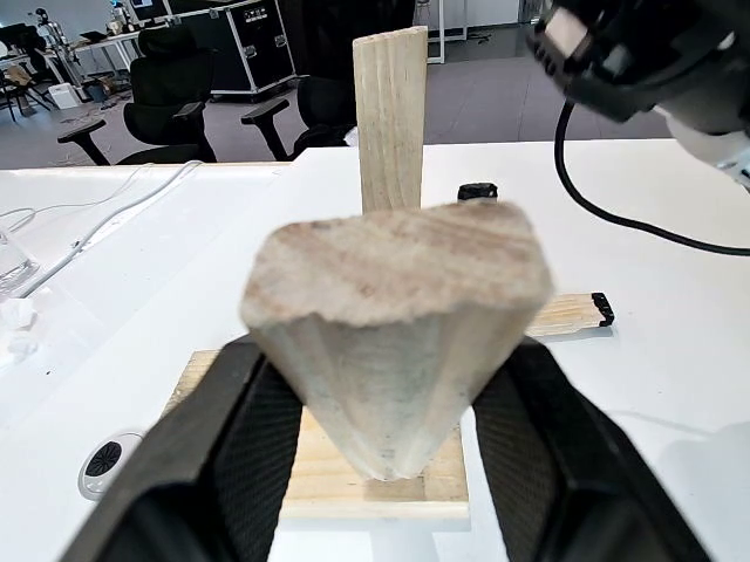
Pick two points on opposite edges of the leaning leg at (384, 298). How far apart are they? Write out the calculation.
True size ≈ 4.9 cm
Endpoints: (288, 225), (490, 379)
Size in the image = √((490 - 288)² + (379 - 225)²) = 254 px
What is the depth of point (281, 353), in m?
0.06
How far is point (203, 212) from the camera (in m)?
0.47
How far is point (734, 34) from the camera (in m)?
0.12
